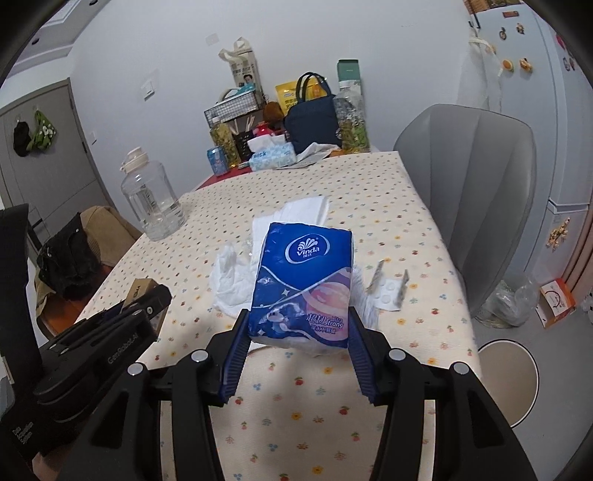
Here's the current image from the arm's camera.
(1) Width across the blue Vinda tissue pack at (302, 289), please.
a. 0.370 meters
b. 0.051 meters
c. 0.099 meters
d. 0.191 meters
Solution: b.
(2) Which object has the greater depth, the blue Vinda tissue pack at (302, 289) or the grey chair at (486, 184)?
a. the grey chair
b. the blue Vinda tissue pack
Solution: a.
(3) What's the range from the camera to the blister pill sheet at (389, 292)?
a. 0.222 meters
b. 0.073 meters
c. 0.127 meters
d. 0.386 meters
Solution: a.
